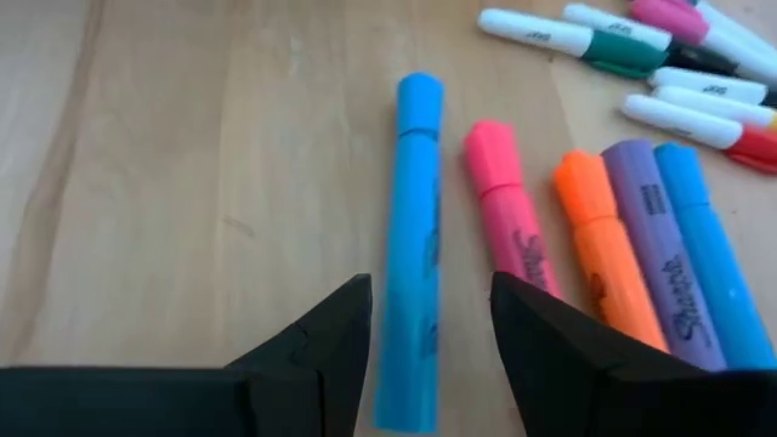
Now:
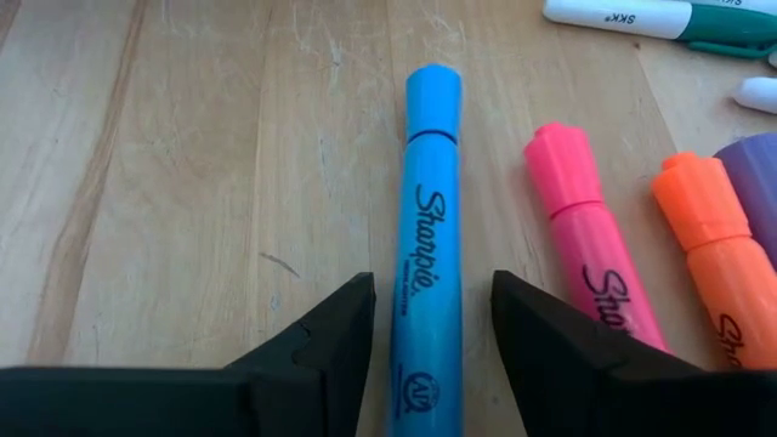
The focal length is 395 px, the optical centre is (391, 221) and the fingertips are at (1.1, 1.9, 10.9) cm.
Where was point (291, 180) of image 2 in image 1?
[253, 155]
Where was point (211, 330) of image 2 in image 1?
[182, 286]
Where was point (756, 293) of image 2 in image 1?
[617, 259]
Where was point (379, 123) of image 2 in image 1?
[334, 112]
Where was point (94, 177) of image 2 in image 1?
[63, 146]
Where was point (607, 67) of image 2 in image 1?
[527, 75]
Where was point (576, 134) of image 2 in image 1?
[505, 130]
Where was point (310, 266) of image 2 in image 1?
[269, 228]
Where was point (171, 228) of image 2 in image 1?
[140, 194]
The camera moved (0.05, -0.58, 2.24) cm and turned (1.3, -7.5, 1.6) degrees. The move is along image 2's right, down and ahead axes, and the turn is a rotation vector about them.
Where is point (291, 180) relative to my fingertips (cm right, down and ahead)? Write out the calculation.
Same point in image 1: (253, 155)
Lens distortion: small, but the point shifts too little to triangulate reliably
Depth ≈ 12.6 cm
Right of the camera = (x - centre x) × depth / focal length = (291 - 391) × 12.6 / 395 = -3.2 cm
Down from the camera = (y - centre y) × depth / focal length = (180 - 221) × 12.6 / 395 = -1.3 cm
Offset = (right, down, depth) - fingertips = (-3.2, -1.3, 12.6) - (1.1, 1.9, 10.9) = (-4.3, -3.2, 1.7) cm
Between the fingers? no
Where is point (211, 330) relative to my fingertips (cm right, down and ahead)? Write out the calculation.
Same point in image 1: (182, 286)
Lens distortion: small
Without the rotation = (182, 286) rotated by (-1.3, 7.5, -1.6) degrees = (245, 296)
Disparity in x = 245 - 211 = 34 px
Pixels from centre = 245 - 391 = -146 px
Depth = (focal length × move right - pixels from centre × move ahead) / disparity = (395 × 0.05 - (-146) × 2.24) / 34 = (19.75 - (-327.04)) / 34 = 346.79 / 34 = 10.2 cm
Right of the camera = (x - centre x) × depth / focal length = (211 - 391) × 10.2 / 395 = -4.6 cm
Down from the camera = (y - centre y) × depth / focal length = (330 - 221) × 10.2 / 395 = 2.8 cm
Offset = (right, down, depth) - fingertips = (-4.6, 2.8, 10.2) - (1.1, 1.9, 10.9) = (-5.7, 0.9, -0.7) cm
Between the fingers? no
